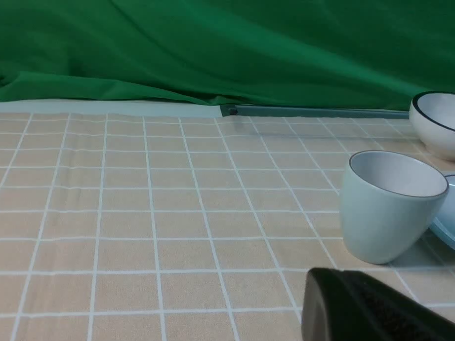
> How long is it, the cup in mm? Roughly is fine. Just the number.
93
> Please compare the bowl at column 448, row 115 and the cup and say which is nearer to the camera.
cup
